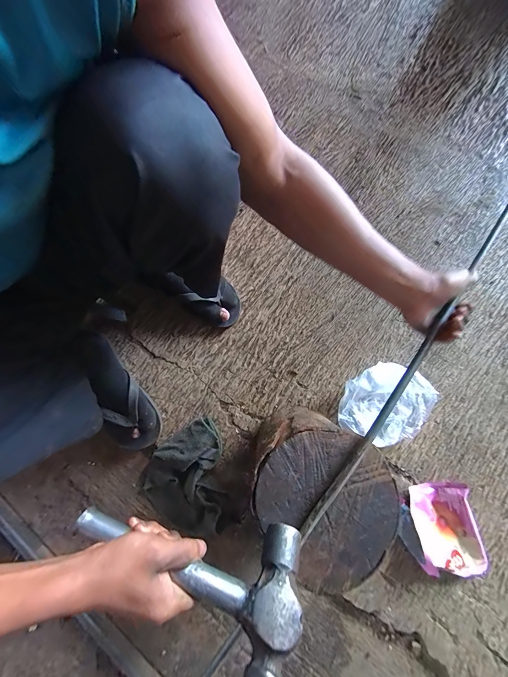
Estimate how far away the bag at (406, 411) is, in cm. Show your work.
Edges: (346, 383), (424, 423)
True size ≈ 17.8 cm
Size in pixels = sqrt((424 - 346)^2 + (423 - 383)^2) = 88 px
Focal length ≈ 270 px
Distance = focal length * true size / size in pixels = 270 * 17.8 / 88 = 54.6 cm
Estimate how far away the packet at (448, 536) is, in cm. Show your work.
Edges: (438, 482), (438, 577)
True size ≈ 17.8 cm
Size in pixels = 577 - 482 = 95 px
Distance = focal length * true size / size in pixels = 270 * 17.8 / 95 = 50.6 cm
